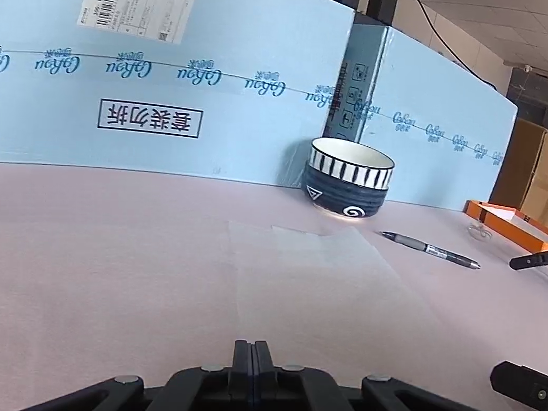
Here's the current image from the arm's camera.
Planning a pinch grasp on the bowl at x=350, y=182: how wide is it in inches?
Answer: 4.2 inches
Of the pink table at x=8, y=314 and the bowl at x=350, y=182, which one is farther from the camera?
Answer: the bowl
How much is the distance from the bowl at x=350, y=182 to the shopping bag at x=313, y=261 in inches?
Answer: 5.9 inches
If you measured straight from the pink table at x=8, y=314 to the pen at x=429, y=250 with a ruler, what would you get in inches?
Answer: 17.3 inches
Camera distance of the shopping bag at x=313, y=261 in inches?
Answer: 13.6 inches
